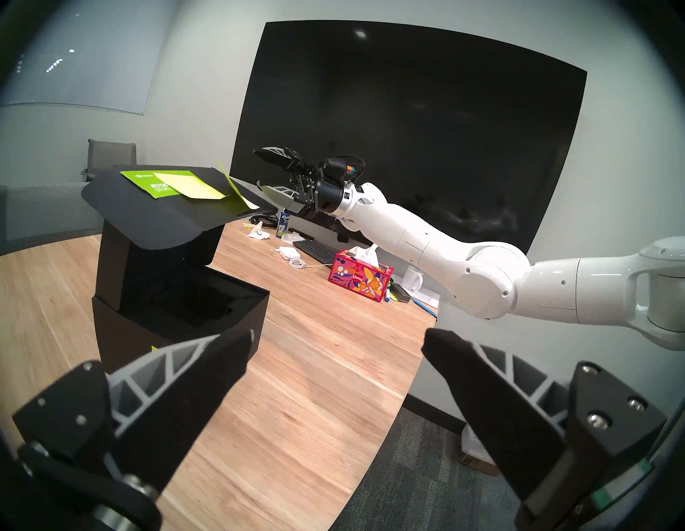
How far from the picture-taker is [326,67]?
1.201 m

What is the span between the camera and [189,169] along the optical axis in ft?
1.287

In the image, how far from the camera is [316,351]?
0.632m

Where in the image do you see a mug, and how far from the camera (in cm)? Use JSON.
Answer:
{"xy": [413, 278], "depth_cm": 120.3}

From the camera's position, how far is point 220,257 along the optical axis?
952 mm

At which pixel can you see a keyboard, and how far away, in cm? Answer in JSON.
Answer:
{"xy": [315, 252], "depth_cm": 131.0}

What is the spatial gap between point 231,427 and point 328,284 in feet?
2.202

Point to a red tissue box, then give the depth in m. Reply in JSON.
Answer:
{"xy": [359, 276], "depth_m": 1.011}

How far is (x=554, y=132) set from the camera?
33.77 inches

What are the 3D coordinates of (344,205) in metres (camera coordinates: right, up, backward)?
(0.009, 0.117, -0.521)

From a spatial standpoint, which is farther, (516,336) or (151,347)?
(516,336)

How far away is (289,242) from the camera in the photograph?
1.371 m

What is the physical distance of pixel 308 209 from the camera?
17.94 inches

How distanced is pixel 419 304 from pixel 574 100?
105.0 centimetres

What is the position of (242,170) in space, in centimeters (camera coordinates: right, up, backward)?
(-59.5, 56.7, -154.0)

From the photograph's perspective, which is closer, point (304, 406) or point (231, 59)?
point (304, 406)

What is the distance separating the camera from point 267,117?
1.392m

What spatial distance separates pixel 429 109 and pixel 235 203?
1.037 m

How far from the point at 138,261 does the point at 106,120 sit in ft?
8.226
